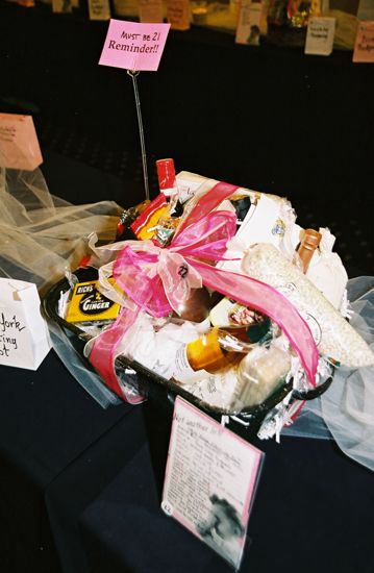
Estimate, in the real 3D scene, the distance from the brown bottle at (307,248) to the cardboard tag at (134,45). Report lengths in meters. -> ~0.48 m.
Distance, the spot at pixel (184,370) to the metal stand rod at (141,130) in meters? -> ~0.48 m.
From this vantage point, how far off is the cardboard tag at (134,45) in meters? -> ~1.30 m.
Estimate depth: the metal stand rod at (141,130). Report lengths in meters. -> ~1.34 m.
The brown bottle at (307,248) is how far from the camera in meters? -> ~1.15 m.
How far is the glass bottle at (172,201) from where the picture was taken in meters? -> ~1.24 m.
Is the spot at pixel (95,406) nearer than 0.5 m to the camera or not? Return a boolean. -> False
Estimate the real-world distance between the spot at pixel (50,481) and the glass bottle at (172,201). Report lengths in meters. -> ~0.48 m.
